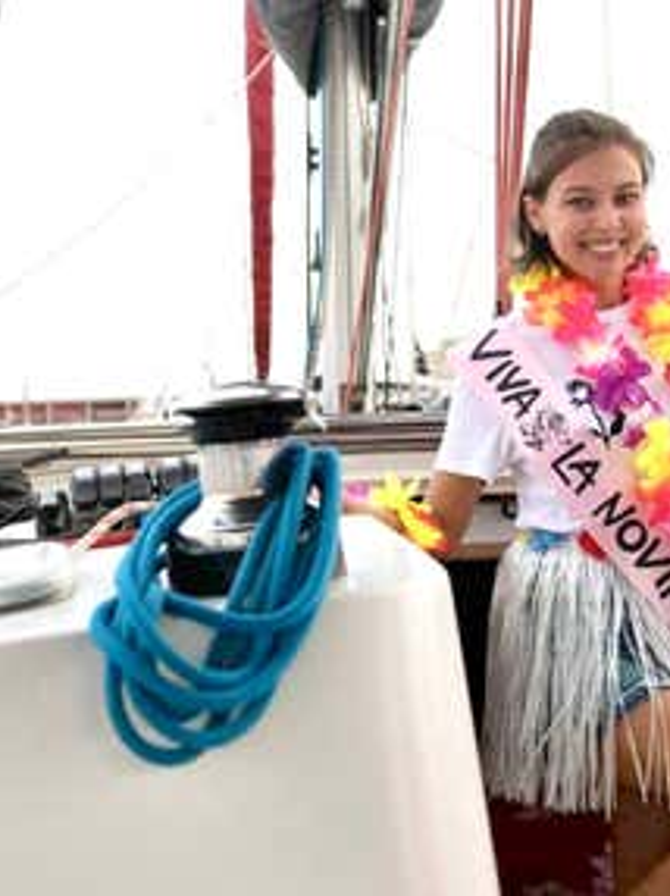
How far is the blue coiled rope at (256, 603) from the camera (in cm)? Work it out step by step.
Edge pixels: (305, 441), (133, 755)
True size ~ 21.6 cm
Size in the image = sqrt((305 - 133)**2 + (755 - 441)**2) = 358 px
Focal length ~ 1180 px
Depth = focal length * true size / size in the image = 1180 * 21.6 / 358 = 71.2 cm
